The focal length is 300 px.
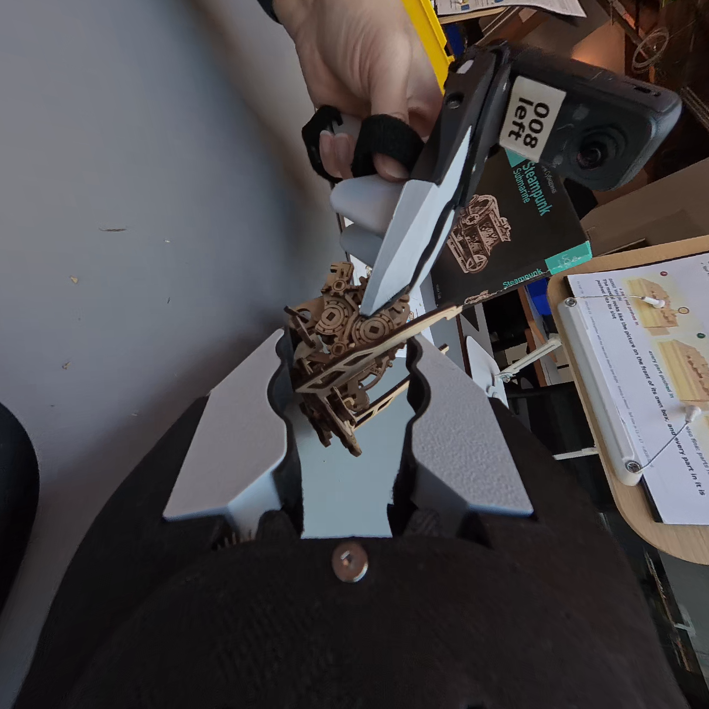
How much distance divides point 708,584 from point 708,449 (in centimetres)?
490.3

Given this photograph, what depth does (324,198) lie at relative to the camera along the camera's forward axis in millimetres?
260

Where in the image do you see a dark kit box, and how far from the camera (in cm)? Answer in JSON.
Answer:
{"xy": [506, 230], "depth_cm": 36.4}

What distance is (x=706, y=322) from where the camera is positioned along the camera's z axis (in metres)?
0.324

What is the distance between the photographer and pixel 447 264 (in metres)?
0.410

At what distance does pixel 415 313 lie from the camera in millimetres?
339

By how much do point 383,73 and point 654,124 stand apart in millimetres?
130

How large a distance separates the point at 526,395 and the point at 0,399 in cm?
143.2

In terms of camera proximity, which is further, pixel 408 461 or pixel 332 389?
pixel 332 389

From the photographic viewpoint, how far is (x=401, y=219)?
13.5cm

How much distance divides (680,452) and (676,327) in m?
0.140

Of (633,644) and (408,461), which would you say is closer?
(633,644)

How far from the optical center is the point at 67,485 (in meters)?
0.093

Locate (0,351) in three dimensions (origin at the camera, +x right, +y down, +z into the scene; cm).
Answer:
(-10.7, -0.1, 9.0)

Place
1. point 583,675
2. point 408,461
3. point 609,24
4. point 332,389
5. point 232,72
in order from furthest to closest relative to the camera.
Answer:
point 609,24 → point 232,72 → point 332,389 → point 408,461 → point 583,675

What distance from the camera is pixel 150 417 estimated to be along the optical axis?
0.115m

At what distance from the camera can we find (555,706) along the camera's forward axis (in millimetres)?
37

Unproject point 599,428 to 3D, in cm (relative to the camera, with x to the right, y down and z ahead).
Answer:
(26.3, 8.0, 32.0)

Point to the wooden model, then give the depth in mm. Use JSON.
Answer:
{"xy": [341, 364], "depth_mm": 125}
